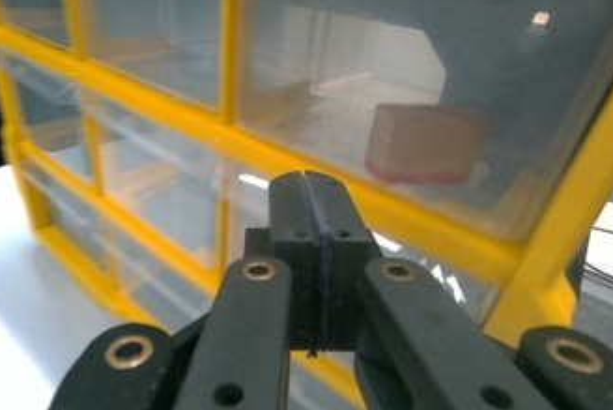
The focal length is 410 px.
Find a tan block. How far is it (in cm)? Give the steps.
Position in the image: (425, 141)
Edge pixels: (369, 142), (483, 147)
Apparent span = √((483 - 369)² + (147 - 142)²) = 114 px
Real span ≈ 3.4 cm
Depth = focal length × real span / apparent span = 410 × 3.4 / 114 = 12.2 cm
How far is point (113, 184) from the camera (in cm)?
27.2
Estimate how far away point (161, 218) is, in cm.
24.8
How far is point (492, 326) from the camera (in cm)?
12.1
